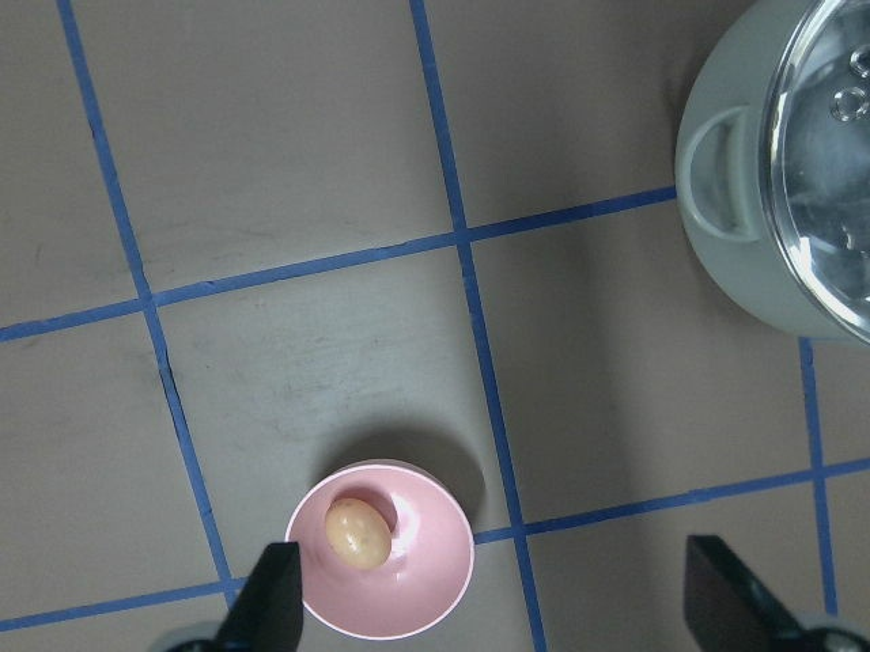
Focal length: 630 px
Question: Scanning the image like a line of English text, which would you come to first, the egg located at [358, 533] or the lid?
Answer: the egg

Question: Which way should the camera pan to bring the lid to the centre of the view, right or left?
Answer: right

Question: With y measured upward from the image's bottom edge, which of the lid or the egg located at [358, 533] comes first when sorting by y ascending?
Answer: the egg

